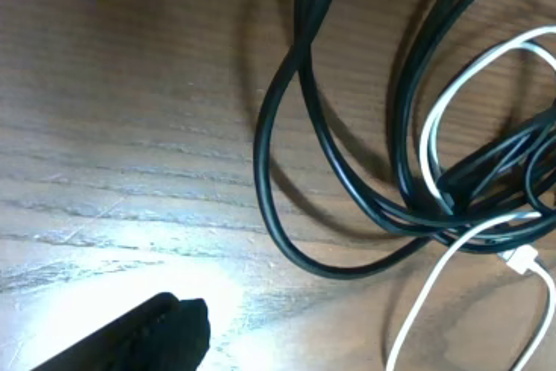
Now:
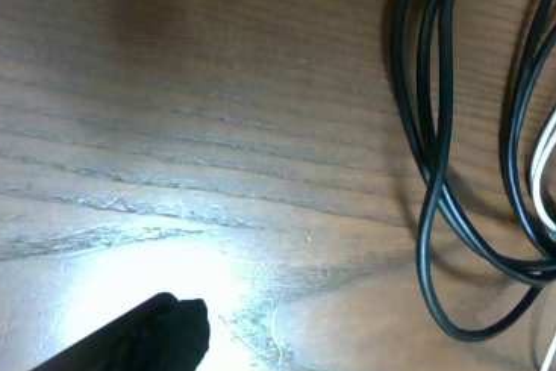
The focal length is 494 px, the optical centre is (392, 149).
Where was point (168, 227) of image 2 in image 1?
[128, 260]
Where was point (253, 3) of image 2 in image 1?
[208, 37]
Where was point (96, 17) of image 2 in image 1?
[49, 55]
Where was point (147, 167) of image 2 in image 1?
[105, 200]
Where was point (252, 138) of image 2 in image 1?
[210, 168]
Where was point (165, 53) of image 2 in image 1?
[121, 88]
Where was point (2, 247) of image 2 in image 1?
out of view
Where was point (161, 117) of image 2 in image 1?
[118, 150]
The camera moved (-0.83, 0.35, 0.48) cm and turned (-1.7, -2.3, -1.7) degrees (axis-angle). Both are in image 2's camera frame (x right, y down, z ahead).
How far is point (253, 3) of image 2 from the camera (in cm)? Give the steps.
Same point in image 1: (208, 37)
Lens distortion: small
With the camera's turn undone = (208, 37) rotated by (1.7, 2.3, 1.7) degrees = (233, 18)
Parallax in x = 233 − 253 = -20 px
Pixels from centre = 233 − 392 = -159 px
Depth = (focal length × move right − pixels from centre × move ahead) ÷ parallax = (494 × (-0.83) − (-159) × 0.48) ÷ (-20) = (-410.02 − (-76.32)) ÷ (-20) = -333.7 ÷ (-20) = 16.7 cm
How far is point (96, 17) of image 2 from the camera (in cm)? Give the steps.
Same point in image 1: (49, 55)
Lens distortion: small
With the camera's turn undone = (49, 55) rotated by (1.7, 2.3, 1.7) degrees = (79, 33)
Parallax in x = 79 − 96 = -17 px
Pixels from centre = 79 − 392 = -313 px
Depth = (focal length × move right − pixels from centre × move ahead) ÷ parallax = (494 × (-0.83) − (-313) × 0.48) ÷ (-17) = (-410.02 − (-150.24)) ÷ (-17) = -259.78 ÷ (-17) = 15.3 cm
